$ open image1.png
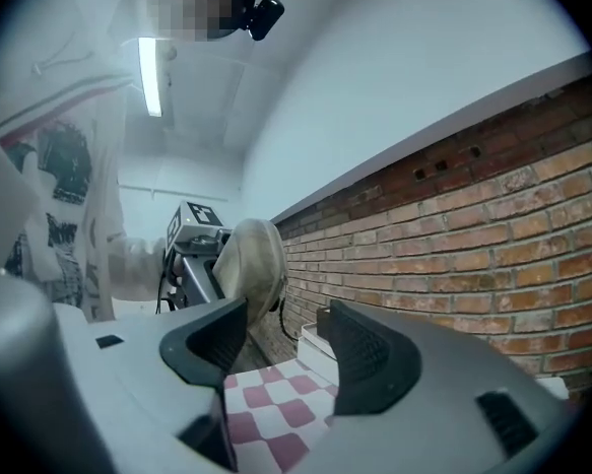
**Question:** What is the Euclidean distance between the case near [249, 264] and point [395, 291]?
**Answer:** 53.6 cm.

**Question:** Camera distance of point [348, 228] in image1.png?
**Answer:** 67.5 cm.

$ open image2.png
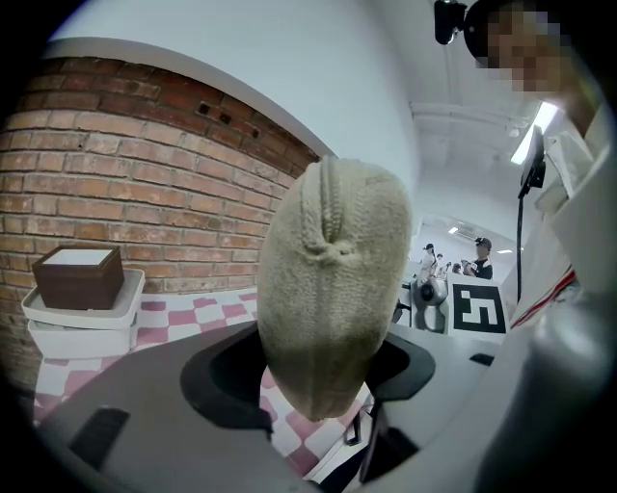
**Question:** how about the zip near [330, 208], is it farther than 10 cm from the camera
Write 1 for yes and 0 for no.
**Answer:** 0

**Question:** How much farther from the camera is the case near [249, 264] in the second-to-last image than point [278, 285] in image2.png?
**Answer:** 4.3 cm.

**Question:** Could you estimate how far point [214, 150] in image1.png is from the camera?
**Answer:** 208.3 cm.

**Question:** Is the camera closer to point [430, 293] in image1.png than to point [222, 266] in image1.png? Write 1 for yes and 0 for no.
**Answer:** 0

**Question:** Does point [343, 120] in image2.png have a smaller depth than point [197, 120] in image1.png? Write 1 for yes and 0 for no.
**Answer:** 1

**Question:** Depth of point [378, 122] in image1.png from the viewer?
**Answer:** 39.6 cm.

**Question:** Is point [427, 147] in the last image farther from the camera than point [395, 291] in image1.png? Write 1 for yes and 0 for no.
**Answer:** 1

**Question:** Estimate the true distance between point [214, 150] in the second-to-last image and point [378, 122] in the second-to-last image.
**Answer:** 252.9 cm.

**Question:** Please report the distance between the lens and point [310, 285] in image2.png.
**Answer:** 6.5 cm.

